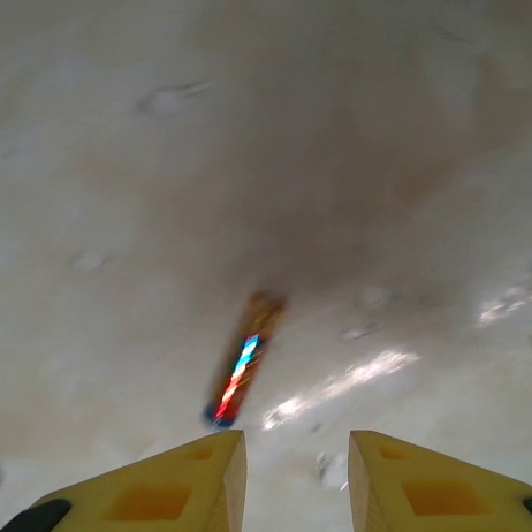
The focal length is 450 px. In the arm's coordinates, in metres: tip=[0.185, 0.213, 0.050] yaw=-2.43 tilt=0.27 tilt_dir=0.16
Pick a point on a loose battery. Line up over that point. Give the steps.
Loose battery: at (240, 371)
Where the gripper would land: (326, 369)
Gap right in the picture ≈ -0.026 m
Gap up in the picture ≈ -0.004 m
Picture right, in the arm's axes = (cos(yaw), sin(yaw)) = (cos(-2.43), sin(-2.43)) = (-0.757, -0.653)
Picture up, in the arm's axes = (-sin(yaw), cos(yaw)) = (0.653, -0.757)
Move = gap right · picture right + gap up · picture up = -0.026 · (-0.757, -0.653) + (-0.004) · (0.653, -0.757) = (0.017, 0.020) m
Goal = tip + move = (0.185, 0.213) + (0.017, 0.020) = (0.202, 0.233) m
Distance to move = √(0.017² + 0.020²) = 0.026 m
Lined up already (within 0.02 m)? 0.026 ≥ 0.02, so no
